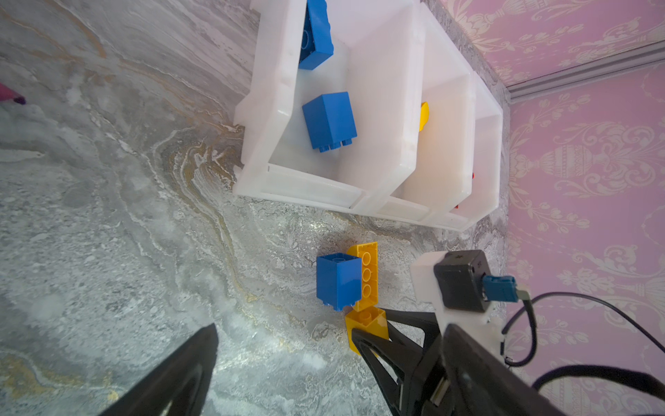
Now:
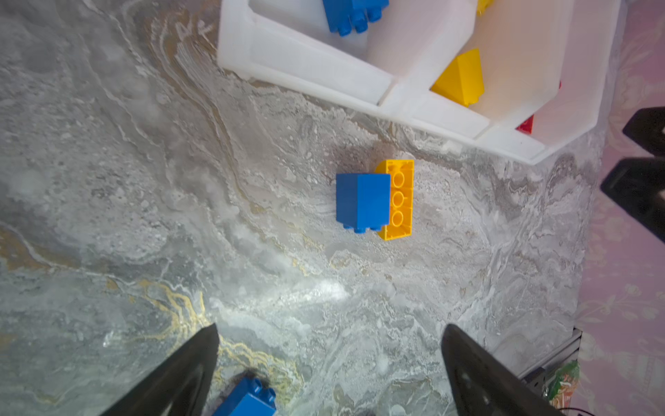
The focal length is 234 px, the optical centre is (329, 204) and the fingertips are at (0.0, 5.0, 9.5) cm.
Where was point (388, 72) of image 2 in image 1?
[359, 187]
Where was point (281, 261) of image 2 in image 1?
[270, 343]
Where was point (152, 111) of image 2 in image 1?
[168, 227]
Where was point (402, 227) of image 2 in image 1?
[370, 297]
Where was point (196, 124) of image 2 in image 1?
[204, 232]
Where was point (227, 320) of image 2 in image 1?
[220, 410]
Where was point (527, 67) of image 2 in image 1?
[450, 174]
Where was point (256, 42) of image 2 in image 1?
[268, 181]
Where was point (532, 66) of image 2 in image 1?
[454, 174]
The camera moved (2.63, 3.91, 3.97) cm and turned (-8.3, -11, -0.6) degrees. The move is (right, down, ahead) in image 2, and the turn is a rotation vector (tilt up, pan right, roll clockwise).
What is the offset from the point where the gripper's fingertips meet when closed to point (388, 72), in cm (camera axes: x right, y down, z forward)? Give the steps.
Same point in image 1: (359, 187)
Lens distortion: small, but non-square pixels can throw off triangulation
Depth by eye ≈ 16.7 cm
Right of the camera ≈ 4.2 cm
Down from the camera ≈ -8.9 cm
From the fingertips = (right, down, depth) − fingertips = (4.2, -8.9, 16.7) − (0.0, 5.0, 9.5) = (4.2, -13.9, 7.2) cm
If I closed now, would that point be between the fingertips? no
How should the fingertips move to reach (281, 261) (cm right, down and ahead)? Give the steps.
Same point in image 1: (270, 343)
Lens distortion: small
Without the rotation = (270, 343) rotated by (8.3, 11, 0.6) degrees = (317, 297)
Disparity in x = 317 − 281 = 36 px
Pixels from centre = 317 − 329 = -12 px
Depth = (focal length × move right − pixels from centre × move ahead) / disparity = (234 × 2.63 − (-12) × 3.97) / 36 = (615.42 − (-47.64)) / 36 = 663.06 / 36 = 18.4 cm
Right of the camera ≈ -3.8 cm
Down from the camera ≈ 4.2 cm
From the fingertips = (right, down, depth) − fingertips = (-3.8, 4.2, 18.4) − (0.0, 5.0, 9.5) = (-3.8, -0.8, 8.9) cm
If I closed now, would that point be between the fingertips? no
